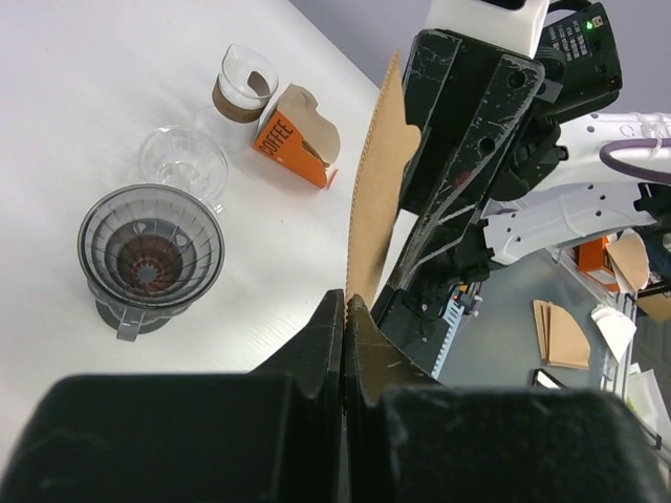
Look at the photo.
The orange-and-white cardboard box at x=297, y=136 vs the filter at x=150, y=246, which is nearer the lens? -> The filter
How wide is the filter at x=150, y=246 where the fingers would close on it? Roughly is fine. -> 10 centimetres
